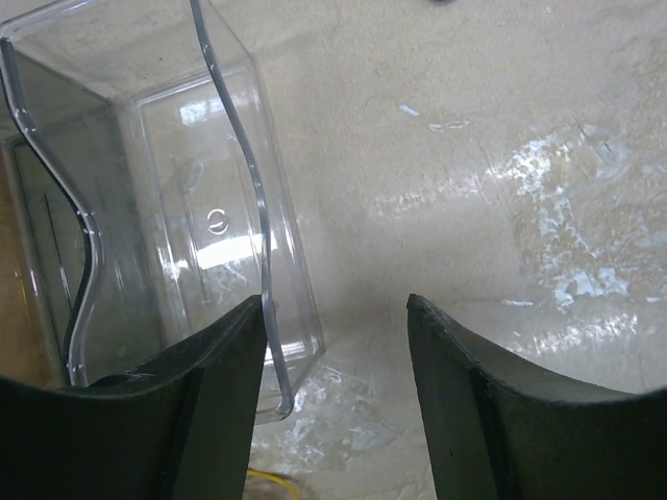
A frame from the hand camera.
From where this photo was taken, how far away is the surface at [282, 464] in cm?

Maybe 20.1 cm.

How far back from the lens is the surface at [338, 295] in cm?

The surface at [338, 295] sits about 19.5 cm away.

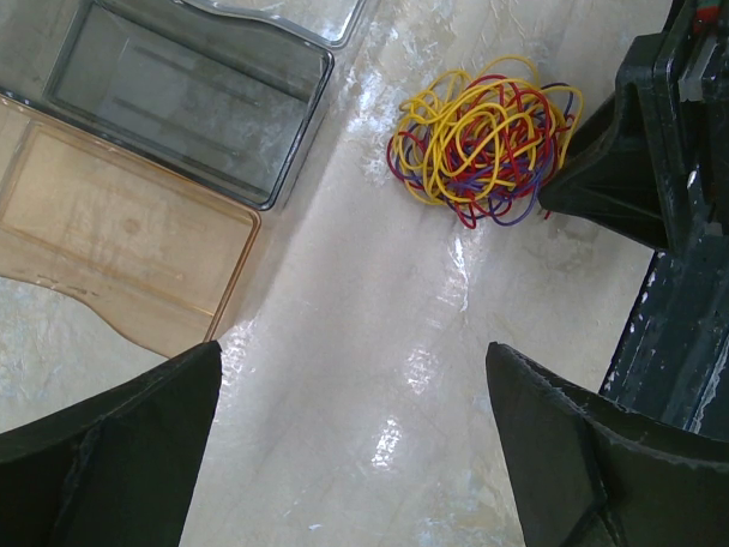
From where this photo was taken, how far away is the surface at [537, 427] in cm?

Maybe 10.2 cm.

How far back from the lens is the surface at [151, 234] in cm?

The surface at [151, 234] sits about 28.0 cm away.

